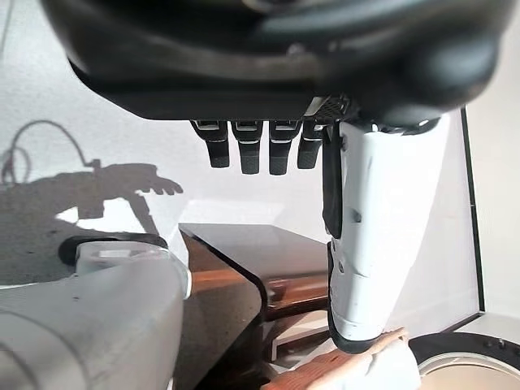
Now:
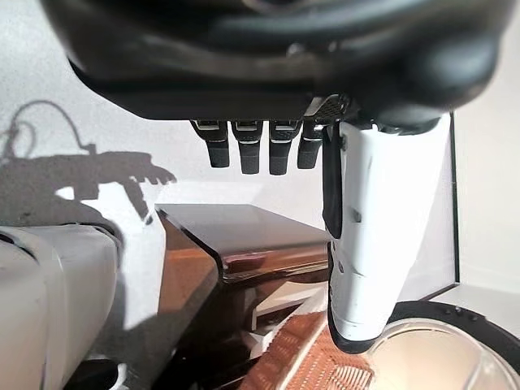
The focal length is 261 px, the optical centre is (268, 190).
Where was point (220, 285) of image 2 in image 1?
[263, 314]
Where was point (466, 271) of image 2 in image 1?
[490, 299]
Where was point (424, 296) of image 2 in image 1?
[449, 326]
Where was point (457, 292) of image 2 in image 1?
[484, 322]
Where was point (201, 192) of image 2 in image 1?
[223, 212]
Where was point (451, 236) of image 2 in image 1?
[472, 261]
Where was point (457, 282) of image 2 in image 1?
[481, 311]
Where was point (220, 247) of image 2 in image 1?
[259, 270]
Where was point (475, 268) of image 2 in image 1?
[500, 296]
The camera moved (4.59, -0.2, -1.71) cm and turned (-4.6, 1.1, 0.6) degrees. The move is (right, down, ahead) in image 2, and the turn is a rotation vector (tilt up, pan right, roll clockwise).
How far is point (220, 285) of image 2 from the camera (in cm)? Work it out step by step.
Match in image 1: (263, 314)
Lens distortion: small
Corrected for the turn = (263, 314) rotated by (4.6, -1.1, -0.6) degrees = (259, 289)
Parallax in x = 259 - 220 = 39 px
Pixels from centre = 259 - 268 = -9 px
Depth = (focal length * move right - pixels from centre * move ahead) / parallax = (261 * 4.59 - (-9) * (-1.71)) / 39 = (1197.99 - 15.39) / 39 = 1182.6 / 39 = 30.3 cm
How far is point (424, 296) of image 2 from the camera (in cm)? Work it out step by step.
Match in image 1: (449, 326)
Lens distortion: small
Corrected for the turn = (449, 326) rotated by (4.6, -1.1, -0.6) degrees = (436, 297)
Parallax in x = 436 - 424 = 12 px
Pixels from centre = 436 - 268 = 168 px
Depth = (focal length * move right - pixels from centre * move ahead) / parallax = (261 * 4.59 - 168 * (-1.71)) / 12 = (1197.99 - (-287.28)) / 12 = 1485.27 / 12 = 123.8 cm
